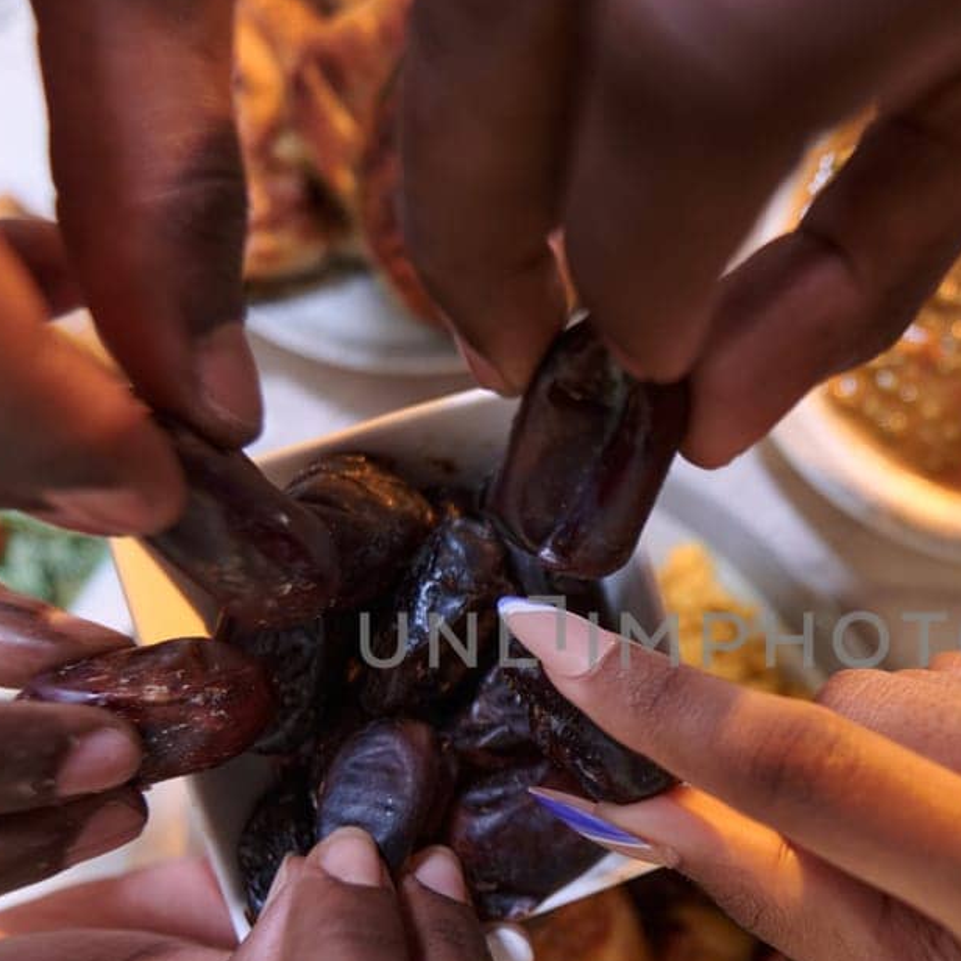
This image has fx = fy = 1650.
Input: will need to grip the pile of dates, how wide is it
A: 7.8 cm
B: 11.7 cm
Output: B
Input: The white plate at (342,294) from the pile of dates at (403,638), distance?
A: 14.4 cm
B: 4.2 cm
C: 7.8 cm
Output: A
